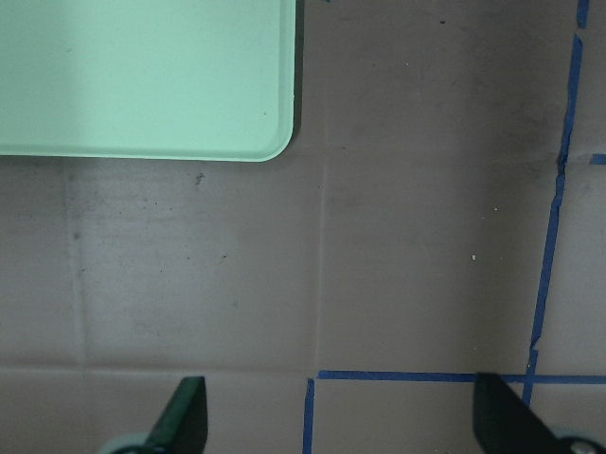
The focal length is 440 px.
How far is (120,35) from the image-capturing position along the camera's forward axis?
393mm

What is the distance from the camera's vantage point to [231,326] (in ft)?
1.494

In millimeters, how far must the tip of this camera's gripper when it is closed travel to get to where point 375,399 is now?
345

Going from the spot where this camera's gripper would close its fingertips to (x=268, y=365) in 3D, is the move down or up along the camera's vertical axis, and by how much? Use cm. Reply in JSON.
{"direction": "down", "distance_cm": 8.7}

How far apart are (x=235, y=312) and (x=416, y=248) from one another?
0.640 ft

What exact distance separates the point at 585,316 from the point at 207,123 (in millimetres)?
430

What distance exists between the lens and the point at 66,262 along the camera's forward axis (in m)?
0.439

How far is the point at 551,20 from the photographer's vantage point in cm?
39.5

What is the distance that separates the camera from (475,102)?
41.0 cm

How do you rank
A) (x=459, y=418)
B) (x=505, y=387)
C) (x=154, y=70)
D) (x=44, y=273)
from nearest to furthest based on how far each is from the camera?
(x=505, y=387), (x=154, y=70), (x=44, y=273), (x=459, y=418)

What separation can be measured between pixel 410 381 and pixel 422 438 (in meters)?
0.072

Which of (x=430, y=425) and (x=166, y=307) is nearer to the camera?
(x=166, y=307)

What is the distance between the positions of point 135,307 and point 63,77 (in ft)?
0.755

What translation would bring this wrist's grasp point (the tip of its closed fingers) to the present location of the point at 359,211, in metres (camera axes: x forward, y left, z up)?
(0.271, -0.042, 0.075)

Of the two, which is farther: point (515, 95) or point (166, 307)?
point (166, 307)

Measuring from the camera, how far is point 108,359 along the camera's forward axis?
0.461 metres

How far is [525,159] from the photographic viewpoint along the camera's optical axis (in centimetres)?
42.1

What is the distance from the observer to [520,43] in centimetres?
39.9

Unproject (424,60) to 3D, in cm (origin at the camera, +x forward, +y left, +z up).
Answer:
(40.3, -11.0, 15.5)

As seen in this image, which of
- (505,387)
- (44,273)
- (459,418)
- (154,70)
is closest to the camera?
(505,387)

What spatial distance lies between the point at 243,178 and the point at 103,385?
0.269 m

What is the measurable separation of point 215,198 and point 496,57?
293 millimetres

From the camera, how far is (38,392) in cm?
46.7

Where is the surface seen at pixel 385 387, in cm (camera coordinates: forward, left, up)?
(47.1, -8.7, -17.1)

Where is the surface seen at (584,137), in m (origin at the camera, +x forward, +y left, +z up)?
(0.417, -0.267, 0.087)

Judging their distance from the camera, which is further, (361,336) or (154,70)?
(361,336)

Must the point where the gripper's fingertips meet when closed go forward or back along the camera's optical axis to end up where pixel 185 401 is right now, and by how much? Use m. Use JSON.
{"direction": "back", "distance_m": 0.033}
